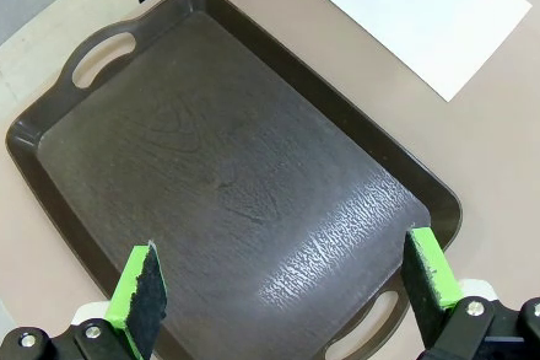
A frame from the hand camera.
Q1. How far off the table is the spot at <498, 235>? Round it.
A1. 0.00 meters

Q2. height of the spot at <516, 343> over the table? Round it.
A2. 0.29 meters

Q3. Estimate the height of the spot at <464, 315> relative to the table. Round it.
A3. 0.29 meters

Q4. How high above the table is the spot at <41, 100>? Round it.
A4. 0.02 meters

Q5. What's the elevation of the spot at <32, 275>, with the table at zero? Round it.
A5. 0.00 meters

